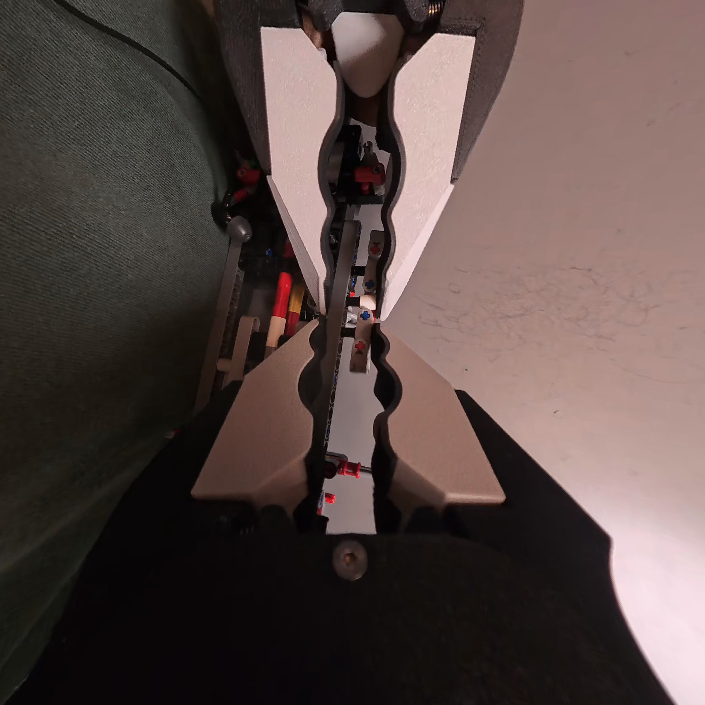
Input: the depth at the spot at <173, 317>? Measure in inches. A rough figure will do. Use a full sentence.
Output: Measured from the camera, the spot at <173, 317> is 5 inches away.
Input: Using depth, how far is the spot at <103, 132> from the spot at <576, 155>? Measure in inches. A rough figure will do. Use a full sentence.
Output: The spot at <103, 132> and the spot at <576, 155> sit about 10 inches from each other.
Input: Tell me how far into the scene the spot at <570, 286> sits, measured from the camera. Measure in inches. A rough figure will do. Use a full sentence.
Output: In this image, the depth of the spot at <570, 286> is roughly 7 inches.
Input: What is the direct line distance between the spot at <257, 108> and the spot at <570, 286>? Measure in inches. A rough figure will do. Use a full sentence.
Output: The estimated distance from the spot at <570, 286> to the spot at <257, 108> is 8 inches.
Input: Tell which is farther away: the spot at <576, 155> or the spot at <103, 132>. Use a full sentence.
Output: Measured from the camera, the farther of the spot at <576, 155> and the spot at <103, 132> is the spot at <576, 155>.
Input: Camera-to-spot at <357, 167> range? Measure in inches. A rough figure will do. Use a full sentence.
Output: The spot at <357, 167> has a depth from the camera of 6 inches.
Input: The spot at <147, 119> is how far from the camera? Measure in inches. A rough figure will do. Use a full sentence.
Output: The depth of the spot at <147, 119> is 4 inches.
